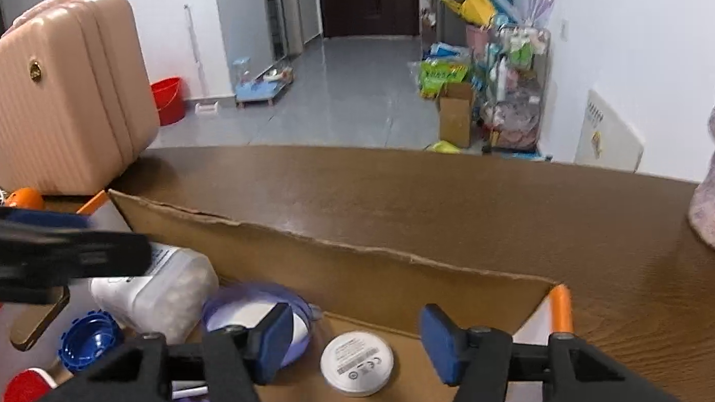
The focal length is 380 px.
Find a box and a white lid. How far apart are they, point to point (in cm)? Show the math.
Box: pixel (455, 114), depth ≈ 180.3 cm
White lid: pixel (355, 363), depth ≈ 20.1 cm
Difference in the image plane ≈ 77.9 cm
Depth difference = 180.3 - 20.1 = 160.2 cm
Distance = √(difference in the image plane² + depth difference²) = √(77.9² + 160.2²) = 178.1 cm
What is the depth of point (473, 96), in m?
1.91
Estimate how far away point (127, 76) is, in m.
0.36
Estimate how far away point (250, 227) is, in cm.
21.6
